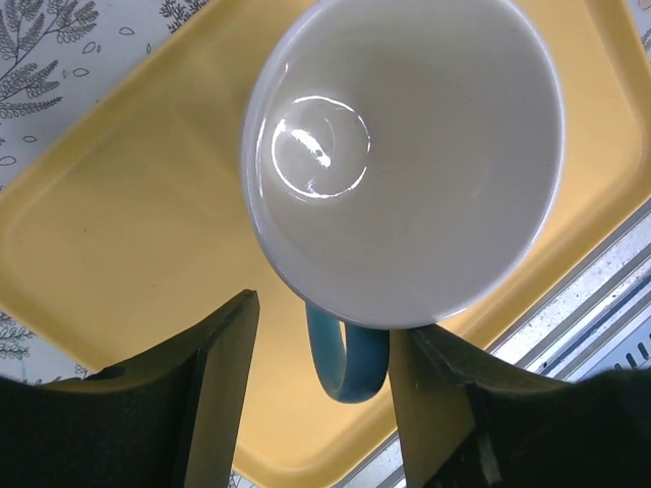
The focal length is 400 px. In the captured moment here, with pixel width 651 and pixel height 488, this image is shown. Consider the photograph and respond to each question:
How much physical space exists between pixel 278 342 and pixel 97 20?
16.3 centimetres

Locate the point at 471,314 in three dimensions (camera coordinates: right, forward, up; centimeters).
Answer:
(8.5, 23.4, -3.9)

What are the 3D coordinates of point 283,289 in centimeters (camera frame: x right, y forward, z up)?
(-2.3, 20.2, -2.0)

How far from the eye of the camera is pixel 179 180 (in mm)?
176

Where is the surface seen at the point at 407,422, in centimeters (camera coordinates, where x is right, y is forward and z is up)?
(2.2, 10.7, -4.7)

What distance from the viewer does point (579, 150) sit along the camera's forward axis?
0.222 m

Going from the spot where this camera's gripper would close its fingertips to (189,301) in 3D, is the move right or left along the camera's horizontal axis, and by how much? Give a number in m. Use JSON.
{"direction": "left", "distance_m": 0.063}

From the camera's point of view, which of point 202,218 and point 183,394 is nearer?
point 183,394

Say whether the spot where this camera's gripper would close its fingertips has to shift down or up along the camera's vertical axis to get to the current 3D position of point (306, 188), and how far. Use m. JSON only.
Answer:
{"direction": "up", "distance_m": 0.042}

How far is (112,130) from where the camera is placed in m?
0.164

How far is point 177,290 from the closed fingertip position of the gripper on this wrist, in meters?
0.079

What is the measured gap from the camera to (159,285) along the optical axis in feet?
0.611

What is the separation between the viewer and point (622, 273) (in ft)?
0.848

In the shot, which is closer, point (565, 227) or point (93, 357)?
point (93, 357)

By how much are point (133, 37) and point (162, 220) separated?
0.076 meters

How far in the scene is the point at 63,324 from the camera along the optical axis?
177mm

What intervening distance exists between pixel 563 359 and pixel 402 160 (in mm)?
214

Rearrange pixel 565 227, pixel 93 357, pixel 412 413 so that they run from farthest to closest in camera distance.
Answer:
pixel 565 227
pixel 93 357
pixel 412 413

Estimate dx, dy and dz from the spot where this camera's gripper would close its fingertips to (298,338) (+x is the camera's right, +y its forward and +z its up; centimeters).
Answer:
(-1.2, 6.2, -2.9)

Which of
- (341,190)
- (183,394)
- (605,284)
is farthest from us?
(605,284)

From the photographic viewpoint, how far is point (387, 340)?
12.3cm

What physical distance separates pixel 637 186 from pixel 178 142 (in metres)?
0.257

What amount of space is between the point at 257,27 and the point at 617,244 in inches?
9.81

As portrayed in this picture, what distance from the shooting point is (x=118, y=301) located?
18.3 centimetres

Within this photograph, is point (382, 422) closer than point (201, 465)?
No

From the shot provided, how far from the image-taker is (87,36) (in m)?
0.156

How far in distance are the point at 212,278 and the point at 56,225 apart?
0.069 m
